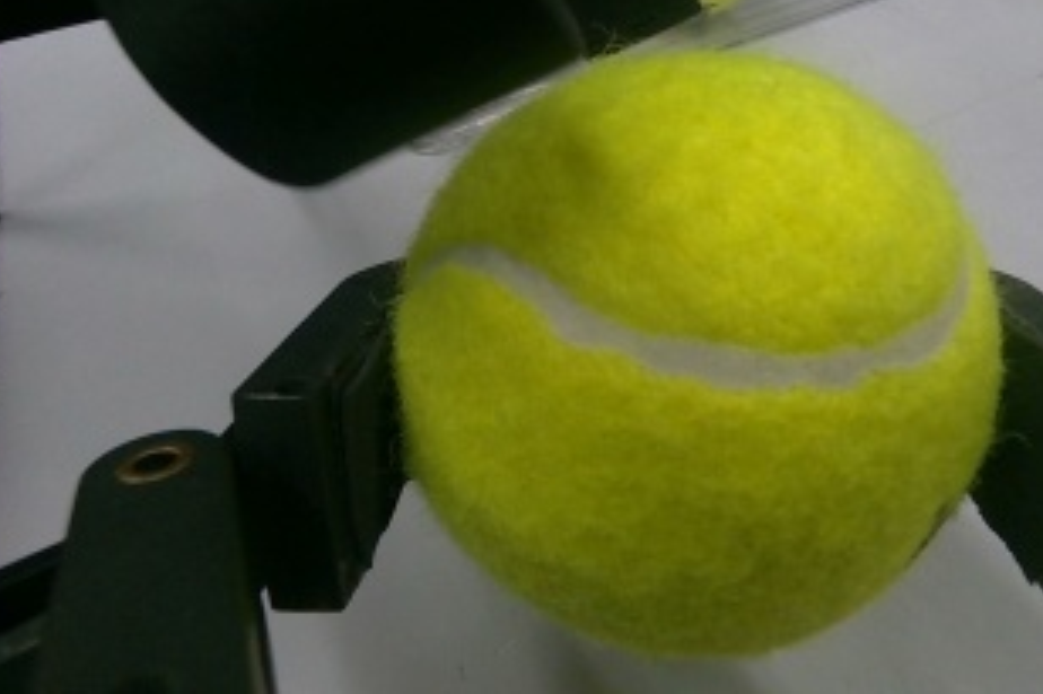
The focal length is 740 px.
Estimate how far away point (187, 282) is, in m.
0.198
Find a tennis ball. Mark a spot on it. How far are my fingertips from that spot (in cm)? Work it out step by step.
Where the fingertips would meet: pixel (673, 330), depth ≈ 11.2 cm
Tennis ball: pixel (699, 326), depth ≈ 5.1 cm
Ahead = object depth − fingertip depth = 5.1 − 11.2 = -6.1 cm
Right of the fingertips ≈ -0.3 cm
Down from the fingertips ≈ -0.4 cm
Total distance = √(ahead² + right² + down²) = √((-6.1)² + (-0.3)² + (-0.4)²) = 6.1 cm
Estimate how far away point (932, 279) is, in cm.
5.5
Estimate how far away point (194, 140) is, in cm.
25.1
